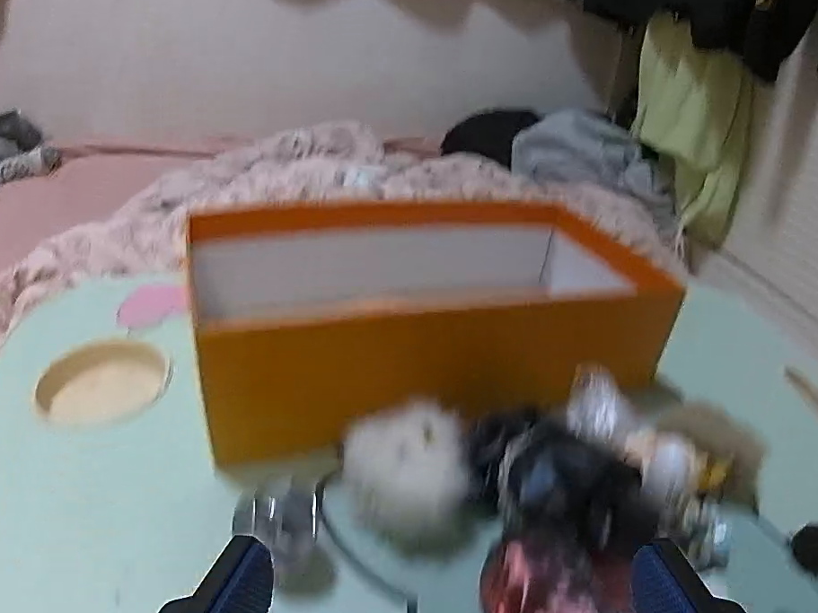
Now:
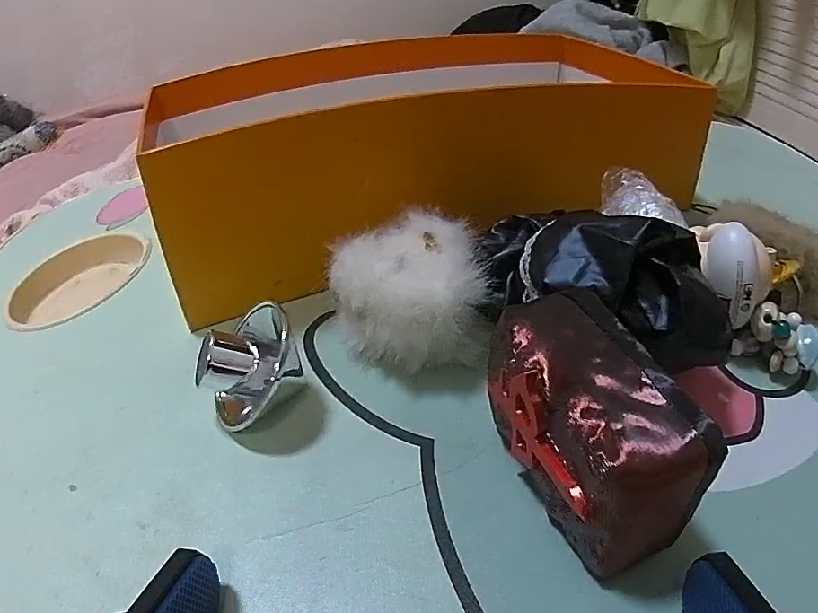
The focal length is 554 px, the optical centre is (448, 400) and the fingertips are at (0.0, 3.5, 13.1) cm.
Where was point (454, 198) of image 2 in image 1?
[448, 382]
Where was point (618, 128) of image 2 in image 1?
[595, 336]
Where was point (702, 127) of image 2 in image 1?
[671, 318]
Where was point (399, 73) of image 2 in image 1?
[411, 231]
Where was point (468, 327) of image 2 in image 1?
[451, 515]
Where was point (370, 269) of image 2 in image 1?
[378, 454]
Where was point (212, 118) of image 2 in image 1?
[241, 254]
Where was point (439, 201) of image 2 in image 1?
[437, 389]
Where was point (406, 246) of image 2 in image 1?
[408, 433]
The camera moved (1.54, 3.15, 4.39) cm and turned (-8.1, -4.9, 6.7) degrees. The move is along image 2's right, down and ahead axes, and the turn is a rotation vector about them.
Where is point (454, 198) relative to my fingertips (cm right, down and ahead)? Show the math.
Same point in image 1: (448, 382)
Lens distortion: too large to triangulate
Depth by eye ≈ 18.7 cm
Right of the camera ≈ 0.2 cm
Down from the camera ≈ -7.1 cm
From the fingertips = (right, down, depth) - fingertips = (0.2, -7.1, 18.7) - (0.0, 3.5, 13.1) = (0.2, -10.6, 5.6) cm
If I closed now, would that point be between the fingertips? no
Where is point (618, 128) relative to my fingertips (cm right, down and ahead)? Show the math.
Same point in image 1: (595, 336)
Lens distortion: too large to triangulate
Depth by eye ≈ 19.4 cm
Right of the camera ≈ 6.8 cm
Down from the camera ≈ -10.8 cm
From the fingertips = (right, down, depth) - fingertips = (6.8, -10.8, 19.4) - (0.0, 3.5, 13.1) = (6.8, -14.3, 6.3) cm
If I closed now, would that point be between the fingertips? no
